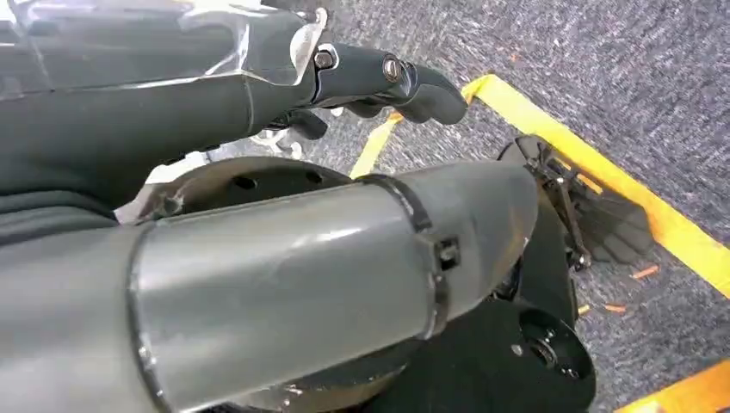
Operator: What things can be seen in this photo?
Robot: Black and grey robot parts, a dark mechanical hand, grey carpet, strips of yellow-orange tape and a few small orange scraps.
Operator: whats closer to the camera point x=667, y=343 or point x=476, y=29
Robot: Point x=667, y=343
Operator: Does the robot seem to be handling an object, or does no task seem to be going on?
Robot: No clear task going on
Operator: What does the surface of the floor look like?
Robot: It is a speckled, mottled grey carpet.
